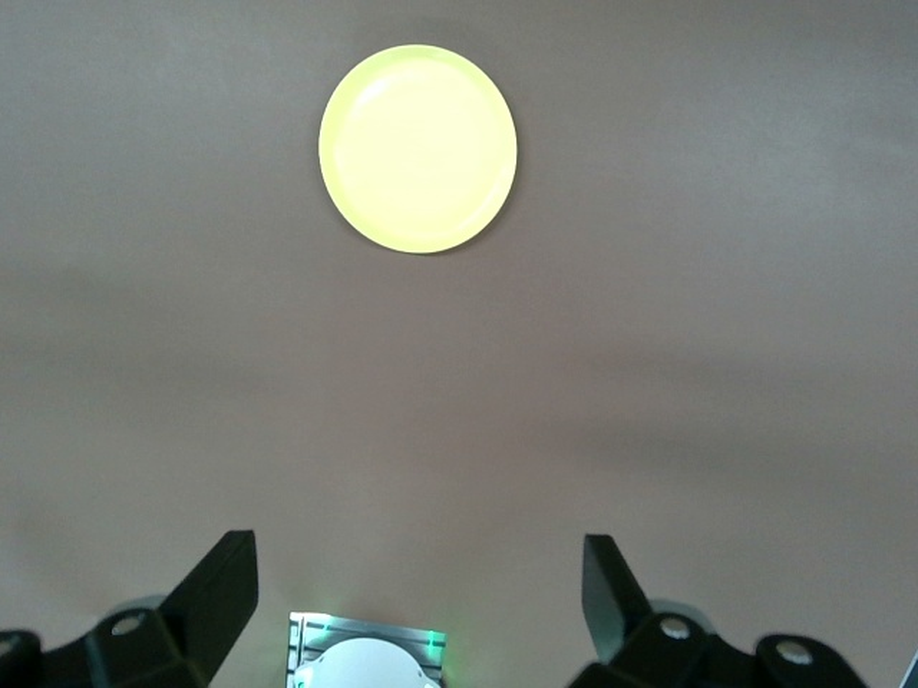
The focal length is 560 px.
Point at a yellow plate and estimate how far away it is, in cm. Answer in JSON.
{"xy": [419, 135], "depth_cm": 52.6}
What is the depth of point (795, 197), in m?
0.533
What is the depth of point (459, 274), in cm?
56.4
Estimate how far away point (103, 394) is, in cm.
61.3
